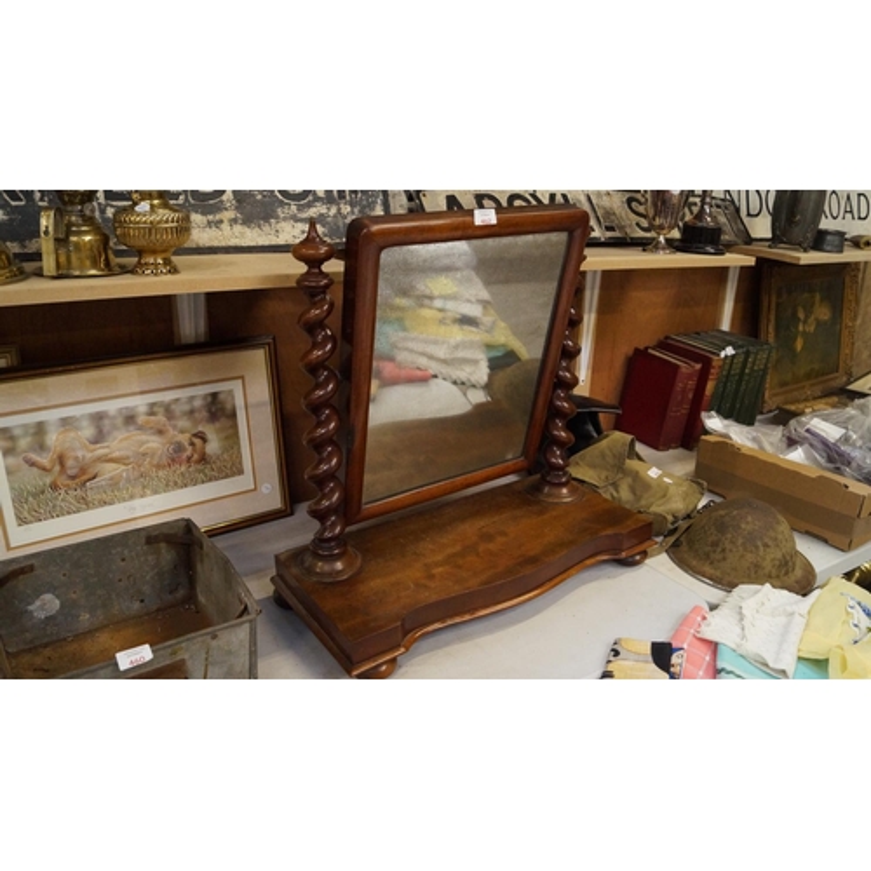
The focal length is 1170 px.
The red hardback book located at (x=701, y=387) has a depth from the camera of 2.82 metres.
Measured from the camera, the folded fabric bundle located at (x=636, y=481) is 2.47 metres away.
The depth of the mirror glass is 2.09 metres.
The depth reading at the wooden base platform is 2.07 metres.
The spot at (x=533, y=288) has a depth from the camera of 2.11 metres.
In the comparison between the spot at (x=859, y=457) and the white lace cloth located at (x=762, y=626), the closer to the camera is the white lace cloth located at (x=762, y=626).
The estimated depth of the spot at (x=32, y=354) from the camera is 2.06 metres.
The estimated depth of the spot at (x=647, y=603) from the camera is 2.17 metres.
